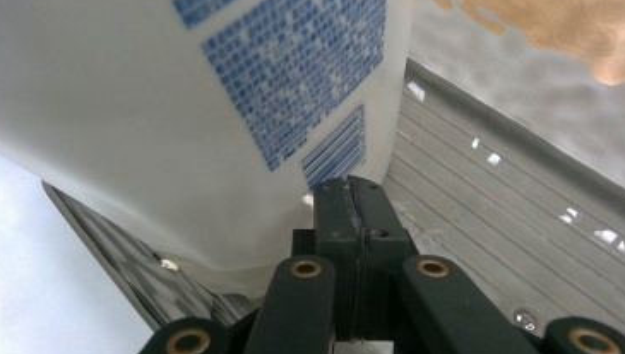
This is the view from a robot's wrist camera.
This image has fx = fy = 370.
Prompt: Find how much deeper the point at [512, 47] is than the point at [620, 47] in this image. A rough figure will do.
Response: around 1 inch

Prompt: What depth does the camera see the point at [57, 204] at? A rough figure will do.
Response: around 7 inches

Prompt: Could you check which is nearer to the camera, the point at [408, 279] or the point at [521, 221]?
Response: the point at [408, 279]

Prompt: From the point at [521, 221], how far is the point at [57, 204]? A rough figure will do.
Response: around 8 inches

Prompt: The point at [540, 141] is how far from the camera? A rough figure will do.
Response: around 7 inches

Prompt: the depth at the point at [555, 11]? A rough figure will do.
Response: around 5 inches

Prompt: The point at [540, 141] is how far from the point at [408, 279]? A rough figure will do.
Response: around 5 inches

